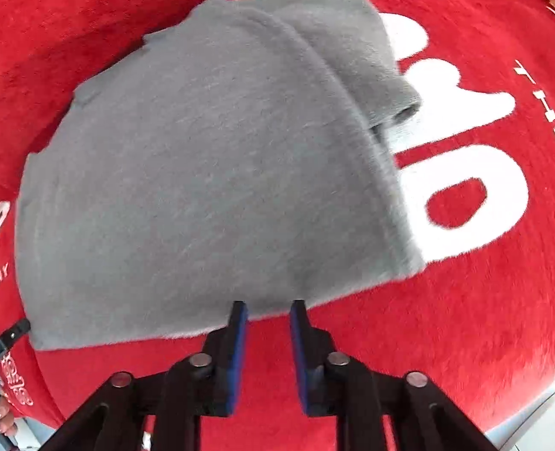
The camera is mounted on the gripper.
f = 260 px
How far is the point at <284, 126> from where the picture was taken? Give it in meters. Looks like 0.127 m.
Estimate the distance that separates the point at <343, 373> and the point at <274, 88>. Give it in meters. 0.137 m or so.
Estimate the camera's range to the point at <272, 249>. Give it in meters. Approximately 0.126 m.
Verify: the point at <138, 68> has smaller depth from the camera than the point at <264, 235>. No.
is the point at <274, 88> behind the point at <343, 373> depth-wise Yes.
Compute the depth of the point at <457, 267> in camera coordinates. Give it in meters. Its depth is about 0.122 m.
